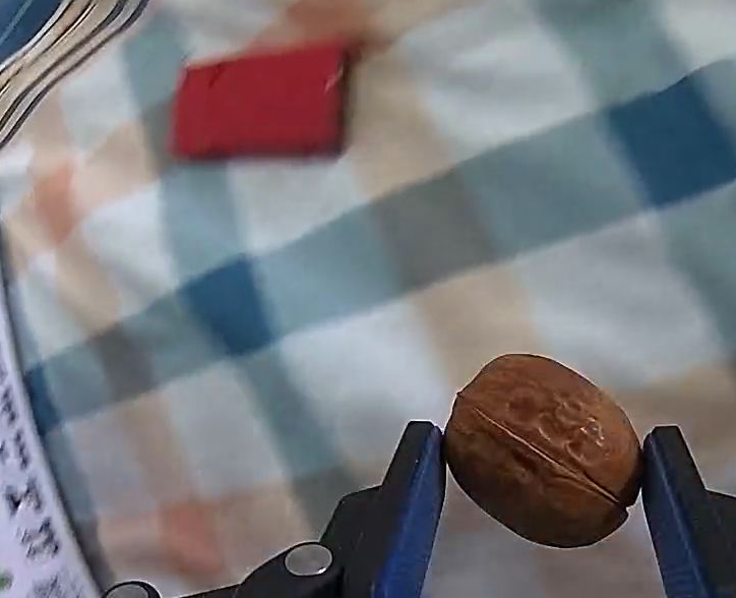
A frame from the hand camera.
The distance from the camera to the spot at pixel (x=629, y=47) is 14.1cm.
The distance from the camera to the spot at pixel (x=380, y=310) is 18.1cm.
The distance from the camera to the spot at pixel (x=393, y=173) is 17.8cm.
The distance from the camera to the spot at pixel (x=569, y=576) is 15.9cm.
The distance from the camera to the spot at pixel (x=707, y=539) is 7.3cm.
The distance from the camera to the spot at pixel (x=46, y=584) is 23.4cm.
